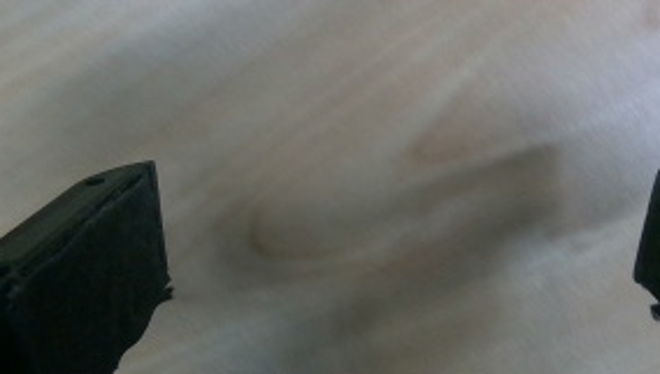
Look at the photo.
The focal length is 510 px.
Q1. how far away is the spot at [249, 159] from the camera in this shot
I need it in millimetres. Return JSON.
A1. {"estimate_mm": 128}

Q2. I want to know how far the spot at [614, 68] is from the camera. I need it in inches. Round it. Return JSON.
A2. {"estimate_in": 5}

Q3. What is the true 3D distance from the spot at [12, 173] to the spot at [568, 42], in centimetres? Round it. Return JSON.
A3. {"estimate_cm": 14}

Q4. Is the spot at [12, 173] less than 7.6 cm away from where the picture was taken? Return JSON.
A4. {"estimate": false}

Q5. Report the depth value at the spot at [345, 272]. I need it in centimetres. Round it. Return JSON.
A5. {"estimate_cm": 13}

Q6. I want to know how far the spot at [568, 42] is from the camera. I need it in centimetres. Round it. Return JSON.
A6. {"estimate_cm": 12}

